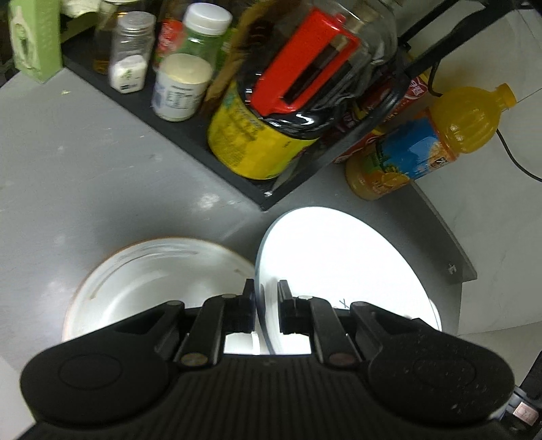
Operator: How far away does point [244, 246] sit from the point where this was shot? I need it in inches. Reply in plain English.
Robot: I'd estimate 10.2 in.
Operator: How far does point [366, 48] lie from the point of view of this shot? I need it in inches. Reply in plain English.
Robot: Roughly 5.3 in.
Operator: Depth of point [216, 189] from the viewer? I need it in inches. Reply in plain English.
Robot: Around 10.3 in.
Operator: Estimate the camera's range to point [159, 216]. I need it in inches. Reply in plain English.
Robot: Depth: 8.8 in.
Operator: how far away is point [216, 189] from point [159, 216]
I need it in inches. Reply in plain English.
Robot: About 2.7 in apart.
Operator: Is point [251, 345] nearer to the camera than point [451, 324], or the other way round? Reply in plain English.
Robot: Going with point [251, 345].
